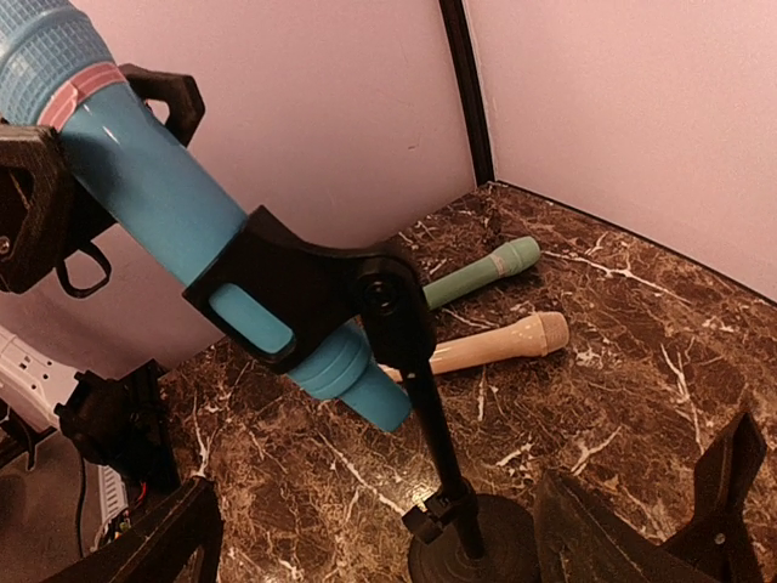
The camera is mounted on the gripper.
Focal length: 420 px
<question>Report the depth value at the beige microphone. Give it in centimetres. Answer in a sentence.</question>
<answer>The beige microphone appears at a camera distance of 41.2 cm.</answer>
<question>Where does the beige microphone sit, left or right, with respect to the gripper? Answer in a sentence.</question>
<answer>The side of the gripper that the beige microphone is on is the right.</answer>
